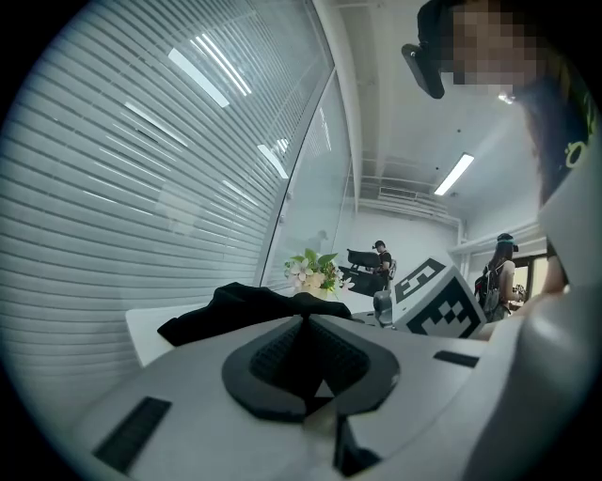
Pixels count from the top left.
Point (407, 202) is at a depth of 2908 mm.
Relative to the camera, point (278, 170) sits at a depth of 472 mm.
How much farther point (262, 147) is than point (245, 141) from the camera: 63 mm.
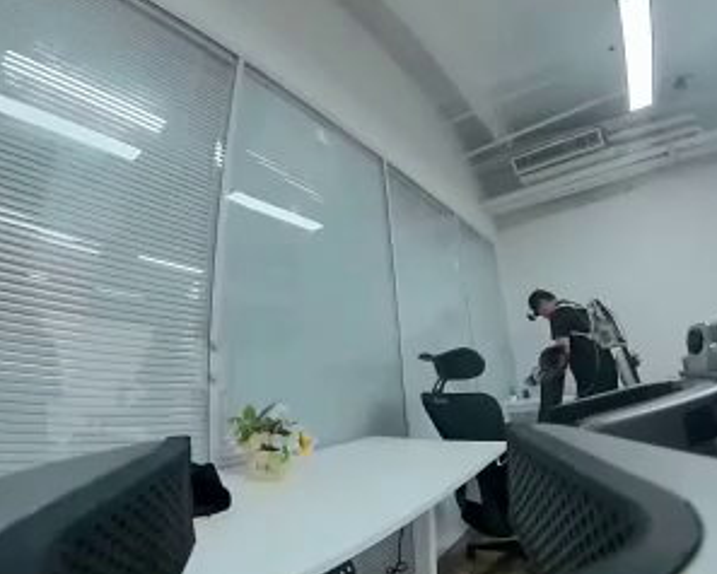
Point (459, 259) is at a depth of 2891 mm.
Relative to the camera, point (488, 256) sits at a depth of 3543 mm.
How much farther point (640, 223) is than point (382, 300) from the camera: 1141 mm.
